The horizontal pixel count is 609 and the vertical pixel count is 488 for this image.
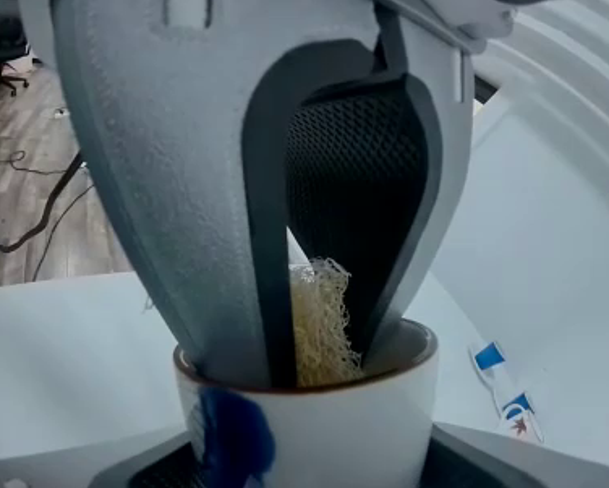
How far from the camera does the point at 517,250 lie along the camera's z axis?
942 mm

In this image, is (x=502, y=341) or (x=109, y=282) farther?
(x=502, y=341)

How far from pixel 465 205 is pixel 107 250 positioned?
1.86 m

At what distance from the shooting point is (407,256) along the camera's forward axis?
83 mm

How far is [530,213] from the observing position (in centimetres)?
91.6

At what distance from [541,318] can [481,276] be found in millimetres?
363

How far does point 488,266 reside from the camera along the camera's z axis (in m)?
1.03

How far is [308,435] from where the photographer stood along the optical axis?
35mm

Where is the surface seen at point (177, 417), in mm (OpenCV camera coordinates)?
(-104, 131, 149)

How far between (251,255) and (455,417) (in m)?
0.51

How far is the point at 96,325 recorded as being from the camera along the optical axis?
6.69 inches

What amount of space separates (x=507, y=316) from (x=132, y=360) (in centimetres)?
138.6

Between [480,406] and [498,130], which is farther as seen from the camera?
[498,130]

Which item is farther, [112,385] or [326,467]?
[112,385]

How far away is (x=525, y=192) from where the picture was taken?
36.97 inches

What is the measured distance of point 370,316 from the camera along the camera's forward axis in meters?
0.09

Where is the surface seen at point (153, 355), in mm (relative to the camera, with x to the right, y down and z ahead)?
(-134, 91, 178)

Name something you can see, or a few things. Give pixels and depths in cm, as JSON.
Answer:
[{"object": "cup", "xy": [321, 448], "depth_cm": 3.5}]
